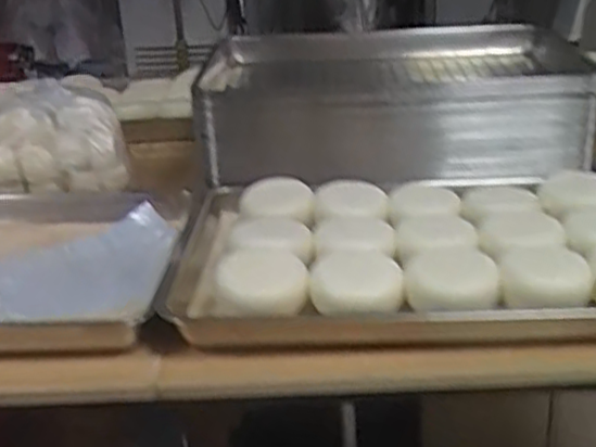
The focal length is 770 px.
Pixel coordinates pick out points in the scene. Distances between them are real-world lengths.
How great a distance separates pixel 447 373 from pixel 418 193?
1.066 ft

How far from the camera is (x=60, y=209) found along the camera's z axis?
116.5 cm

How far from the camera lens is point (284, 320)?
0.868 meters

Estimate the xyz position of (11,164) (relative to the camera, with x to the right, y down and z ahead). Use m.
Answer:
(-0.431, -0.089, 1.175)

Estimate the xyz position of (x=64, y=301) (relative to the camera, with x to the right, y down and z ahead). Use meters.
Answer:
(-0.329, 0.109, 1.098)

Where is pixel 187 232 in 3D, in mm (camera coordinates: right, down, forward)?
(-158, 13, 1106)

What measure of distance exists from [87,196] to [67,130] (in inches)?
4.83

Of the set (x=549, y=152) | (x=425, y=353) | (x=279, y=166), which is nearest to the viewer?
(x=425, y=353)

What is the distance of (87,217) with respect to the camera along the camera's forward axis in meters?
1.151

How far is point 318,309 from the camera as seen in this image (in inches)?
34.09

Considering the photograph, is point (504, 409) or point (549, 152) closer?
point (549, 152)

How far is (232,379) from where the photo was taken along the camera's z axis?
81.3 centimetres

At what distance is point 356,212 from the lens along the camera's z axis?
1.052 meters

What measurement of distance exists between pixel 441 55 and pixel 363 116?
332 mm

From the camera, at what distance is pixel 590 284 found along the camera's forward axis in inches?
30.44

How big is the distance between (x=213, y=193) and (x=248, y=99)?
42.4 centimetres

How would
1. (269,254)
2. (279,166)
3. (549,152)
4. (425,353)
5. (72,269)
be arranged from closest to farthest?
(425,353)
(269,254)
(549,152)
(72,269)
(279,166)

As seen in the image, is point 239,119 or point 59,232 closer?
point 59,232

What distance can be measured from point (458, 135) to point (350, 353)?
0.470 meters

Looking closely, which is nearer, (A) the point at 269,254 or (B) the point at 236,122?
(A) the point at 269,254

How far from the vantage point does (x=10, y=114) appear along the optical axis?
47.30 inches

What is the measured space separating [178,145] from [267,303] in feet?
2.293

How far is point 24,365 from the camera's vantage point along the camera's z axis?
0.810 meters
